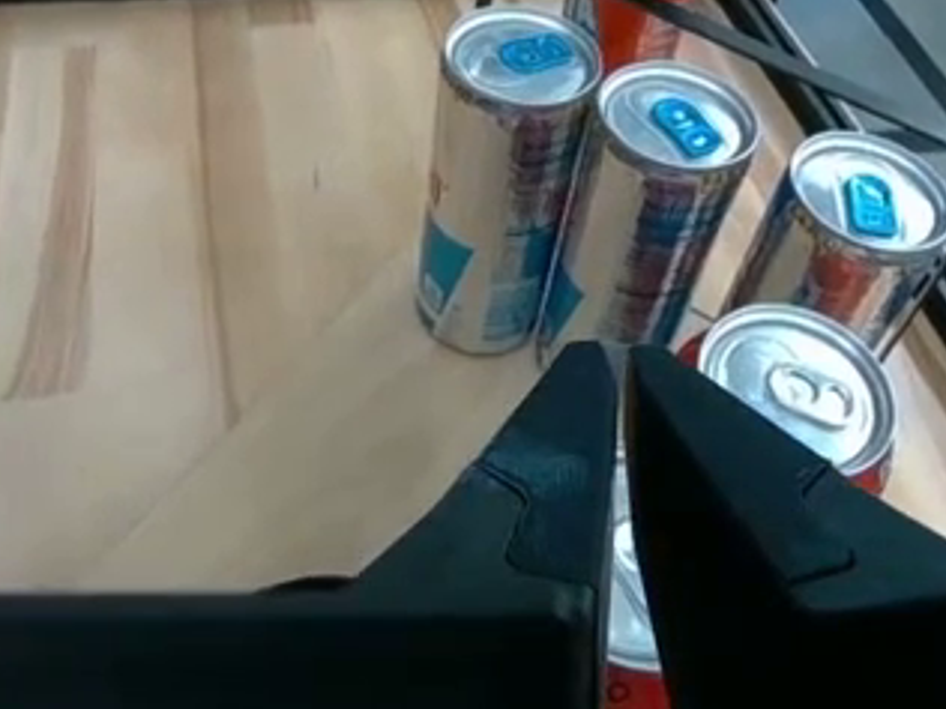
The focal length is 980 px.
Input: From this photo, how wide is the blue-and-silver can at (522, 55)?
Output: 4.7 centimeters.
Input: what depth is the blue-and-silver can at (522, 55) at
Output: 31.8 centimeters.
